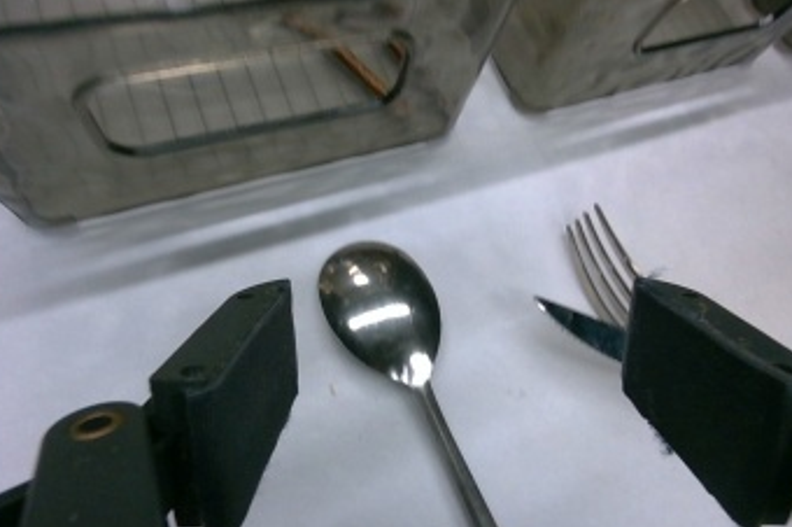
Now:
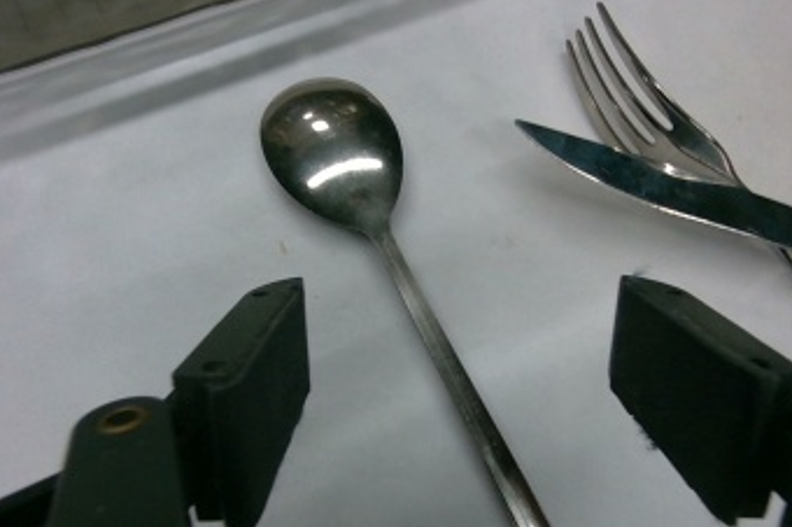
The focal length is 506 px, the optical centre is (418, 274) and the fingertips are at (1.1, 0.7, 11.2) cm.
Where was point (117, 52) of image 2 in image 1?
[195, 205]
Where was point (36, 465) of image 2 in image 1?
out of view
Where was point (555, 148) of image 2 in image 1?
[565, 322]
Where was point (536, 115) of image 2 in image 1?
[544, 286]
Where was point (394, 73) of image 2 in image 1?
[430, 241]
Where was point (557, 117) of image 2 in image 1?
[560, 288]
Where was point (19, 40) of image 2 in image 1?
[109, 190]
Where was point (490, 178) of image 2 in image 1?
[506, 336]
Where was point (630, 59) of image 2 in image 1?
[615, 244]
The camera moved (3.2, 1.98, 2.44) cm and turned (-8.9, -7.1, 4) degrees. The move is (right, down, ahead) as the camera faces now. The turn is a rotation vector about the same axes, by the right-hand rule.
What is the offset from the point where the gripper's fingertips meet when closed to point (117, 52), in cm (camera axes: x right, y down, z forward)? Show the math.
Match in image 1: (195, 205)
Lens distortion: small
Without the rotation = (195, 205) rotated by (8.9, 7.1, -4) degrees = (254, 141)
Disparity in x = 254 − 117 = 137 px
Pixels from centre = 254 − 418 = -164 px
Depth = (focal length × move right − pixels from centre × move ahead) ÷ disparity = (506 × 3.2 − (-164) × 2.44) ÷ 137 = (1619.2 − (-400.16)) ÷ 137 = 2019.36 ÷ 137 = 14.7 cm
Right of the camera ≈ -8.9 cm
Down from the camera ≈ -6.5 cm
Offset = (right, down, depth) − fingertips = (-8.9, -6.5, 14.7) − (1.1, 0.7, 11.2) = (-10.0, -7.2, 3.5) cm
Is that point where the fingertips would close? no
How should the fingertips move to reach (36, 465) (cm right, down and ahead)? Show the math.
Match in image 1: out of view, so can't triangulate
Depth ≈ 12.1 cm
Right of the camera ≈ -9.3 cm
Down from the camera ≈ 4.6 cm
Offset = (right, down, depth) − fingertips = (-9.3, 4.6, 12.1) − (1.1, 0.7, 11.2) = (-10.4, 3.9, 0.9) cm
Is that point where the fingertips would close? no
